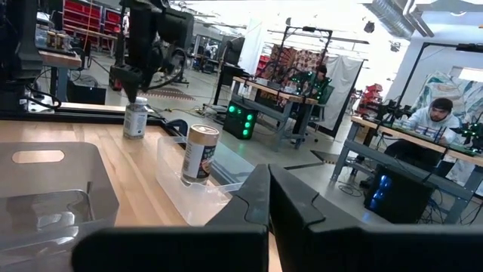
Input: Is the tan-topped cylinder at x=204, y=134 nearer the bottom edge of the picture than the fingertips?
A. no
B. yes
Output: A.
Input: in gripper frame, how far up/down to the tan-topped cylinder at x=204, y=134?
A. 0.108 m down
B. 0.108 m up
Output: A.
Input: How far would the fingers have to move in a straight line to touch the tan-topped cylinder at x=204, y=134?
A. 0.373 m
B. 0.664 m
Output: A.
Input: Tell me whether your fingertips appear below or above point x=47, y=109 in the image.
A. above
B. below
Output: B.
